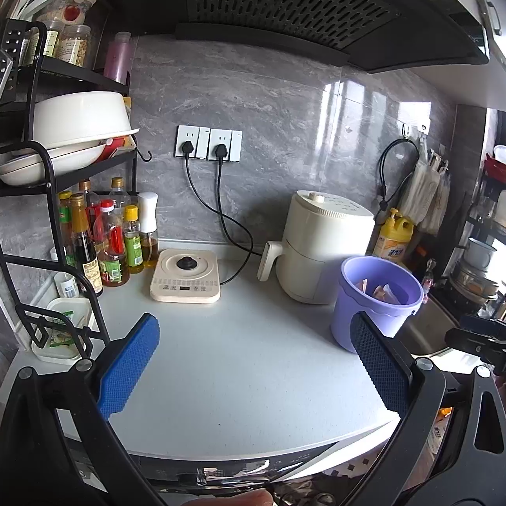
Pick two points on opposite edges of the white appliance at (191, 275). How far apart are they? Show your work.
True size ≈ 17.1 cm
Edge pixels: (153, 274), (219, 277)
Size in pixels = √((219 − 153)² + (277 − 274)²) = 66 px
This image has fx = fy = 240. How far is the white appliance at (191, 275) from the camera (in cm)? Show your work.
Distance = focal length × true size ÷ size in pixels = 240 × 17.1 ÷ 66 = 62.2 cm
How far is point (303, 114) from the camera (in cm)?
59.8
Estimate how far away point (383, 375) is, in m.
0.075
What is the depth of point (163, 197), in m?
0.646
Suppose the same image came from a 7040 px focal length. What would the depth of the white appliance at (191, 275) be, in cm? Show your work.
Distance = focal length × true size ÷ size in pixels = 7040 × 17.1 ÷ 66 = 1824.0 cm
